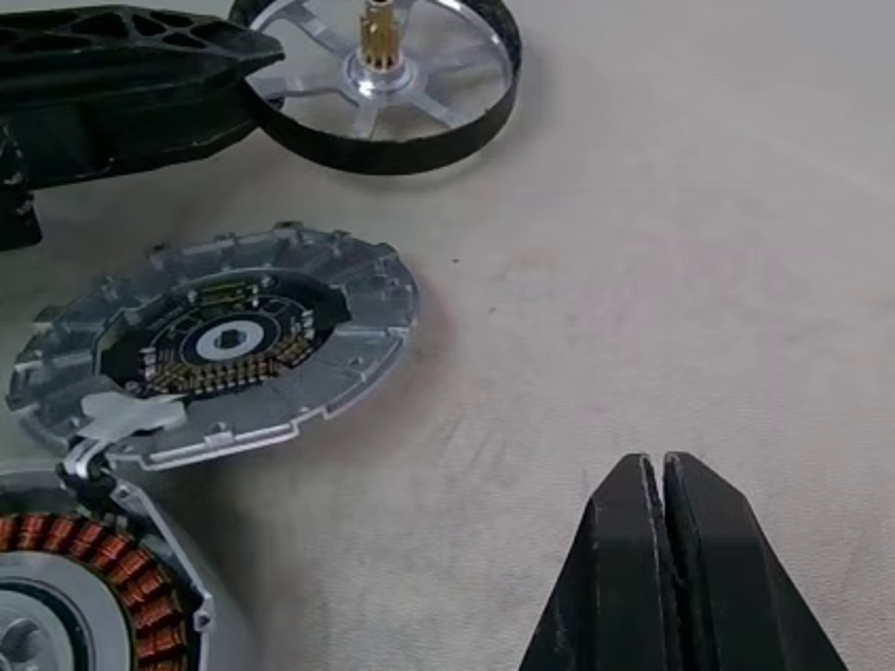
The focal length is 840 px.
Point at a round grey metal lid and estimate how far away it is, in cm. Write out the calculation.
Position in the image: (201, 355)
Edges: (9, 388), (416, 307)
Span in the image = √((416 - 9)² + (388 - 307)²) = 415 px
True span ≈ 8.7 cm
Depth = focal length × true span / span in the image = 840 × 8.7 / 415 = 17.6 cm
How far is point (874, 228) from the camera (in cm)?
22.0
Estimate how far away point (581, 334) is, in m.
0.205
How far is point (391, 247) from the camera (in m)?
0.213
